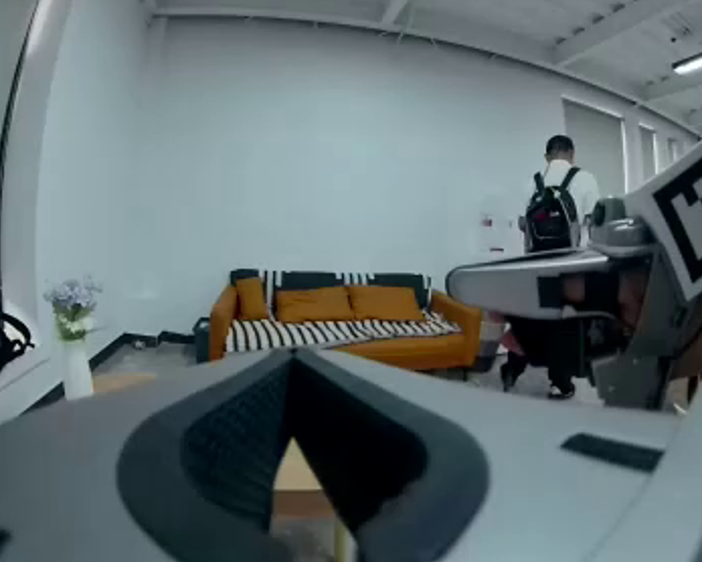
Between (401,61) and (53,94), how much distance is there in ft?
8.215

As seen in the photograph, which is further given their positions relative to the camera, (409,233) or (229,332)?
(409,233)

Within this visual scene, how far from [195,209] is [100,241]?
0.725m

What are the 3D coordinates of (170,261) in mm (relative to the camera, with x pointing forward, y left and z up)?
(2048, 1340, 96)

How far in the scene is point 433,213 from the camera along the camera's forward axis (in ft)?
8.180

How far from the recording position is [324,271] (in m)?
2.355

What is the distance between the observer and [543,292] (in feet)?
0.581

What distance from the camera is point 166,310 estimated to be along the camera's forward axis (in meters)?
2.122

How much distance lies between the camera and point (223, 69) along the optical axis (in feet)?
5.919

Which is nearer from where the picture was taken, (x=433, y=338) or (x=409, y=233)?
(x=433, y=338)

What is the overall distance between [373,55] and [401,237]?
153.0 cm

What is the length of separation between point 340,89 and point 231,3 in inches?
44.96

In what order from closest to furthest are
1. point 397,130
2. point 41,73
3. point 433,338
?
1. point 41,73
2. point 433,338
3. point 397,130

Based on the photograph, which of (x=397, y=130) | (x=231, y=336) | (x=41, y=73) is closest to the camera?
(x=41, y=73)

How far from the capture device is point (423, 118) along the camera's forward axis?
230.1 cm

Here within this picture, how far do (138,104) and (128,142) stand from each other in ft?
1.135

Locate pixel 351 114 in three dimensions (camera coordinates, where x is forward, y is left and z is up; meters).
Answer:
(2.144, -0.039, 1.281)

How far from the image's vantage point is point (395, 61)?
2.138 meters

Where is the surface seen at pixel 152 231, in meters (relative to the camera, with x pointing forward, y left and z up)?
(1.956, 1.471, 0.317)

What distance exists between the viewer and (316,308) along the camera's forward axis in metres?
2.079

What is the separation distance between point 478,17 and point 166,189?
10.038ft

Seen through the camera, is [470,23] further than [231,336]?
Yes

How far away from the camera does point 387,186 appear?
7.701 feet
